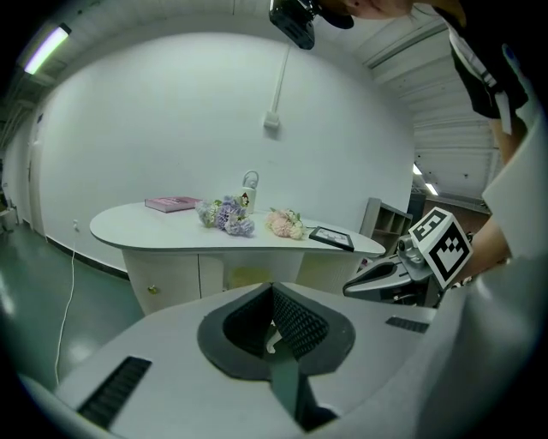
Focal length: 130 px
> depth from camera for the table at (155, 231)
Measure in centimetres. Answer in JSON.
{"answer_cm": 25.2}
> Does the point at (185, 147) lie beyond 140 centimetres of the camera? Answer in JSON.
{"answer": false}
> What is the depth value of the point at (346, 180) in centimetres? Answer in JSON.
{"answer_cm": 92.1}
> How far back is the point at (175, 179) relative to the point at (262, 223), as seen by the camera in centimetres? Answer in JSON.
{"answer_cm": 15.4}
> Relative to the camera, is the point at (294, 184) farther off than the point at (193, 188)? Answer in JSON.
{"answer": true}
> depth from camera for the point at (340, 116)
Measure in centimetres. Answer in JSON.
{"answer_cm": 78.6}
